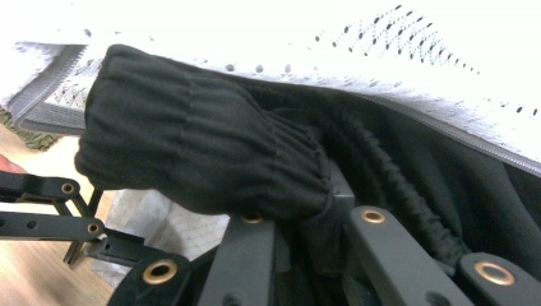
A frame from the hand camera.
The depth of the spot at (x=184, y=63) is seven centimetres.
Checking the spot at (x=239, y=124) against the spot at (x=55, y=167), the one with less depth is the spot at (x=239, y=124).
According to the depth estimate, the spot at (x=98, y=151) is six centimetres from the camera.
